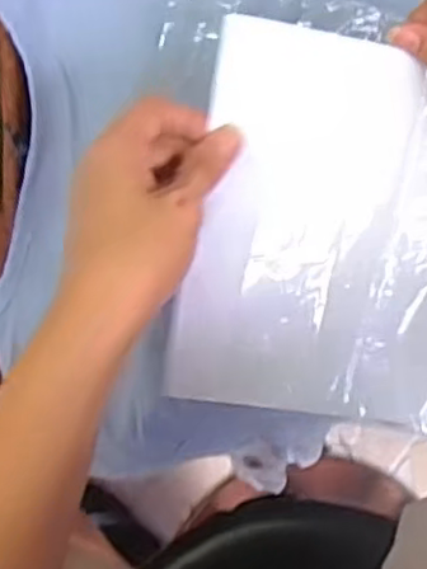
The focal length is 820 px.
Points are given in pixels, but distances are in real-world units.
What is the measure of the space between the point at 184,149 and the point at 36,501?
0.598 ft

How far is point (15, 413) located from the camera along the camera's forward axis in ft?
1.157

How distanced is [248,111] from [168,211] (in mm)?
79

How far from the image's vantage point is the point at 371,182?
1.447 feet

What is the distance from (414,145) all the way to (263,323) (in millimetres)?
128

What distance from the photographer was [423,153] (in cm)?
44.2

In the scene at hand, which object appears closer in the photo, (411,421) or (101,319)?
(101,319)

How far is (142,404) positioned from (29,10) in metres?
0.258

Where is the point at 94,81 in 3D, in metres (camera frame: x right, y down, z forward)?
(-0.078, -0.133, 0.533)

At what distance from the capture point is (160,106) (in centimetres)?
41.4

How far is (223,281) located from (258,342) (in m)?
0.038

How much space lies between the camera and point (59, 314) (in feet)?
1.187

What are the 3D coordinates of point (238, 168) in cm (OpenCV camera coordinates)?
(1.3, -6.1, 42.9)

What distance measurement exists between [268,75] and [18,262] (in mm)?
183

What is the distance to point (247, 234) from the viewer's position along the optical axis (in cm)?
43.6

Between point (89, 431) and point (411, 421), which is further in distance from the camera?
point (411, 421)

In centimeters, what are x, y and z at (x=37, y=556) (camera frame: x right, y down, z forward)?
(-7.2, 11.0, 36.6)

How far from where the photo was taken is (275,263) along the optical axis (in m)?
0.442

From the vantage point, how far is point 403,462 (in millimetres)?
1059

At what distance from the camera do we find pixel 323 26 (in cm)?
42.6
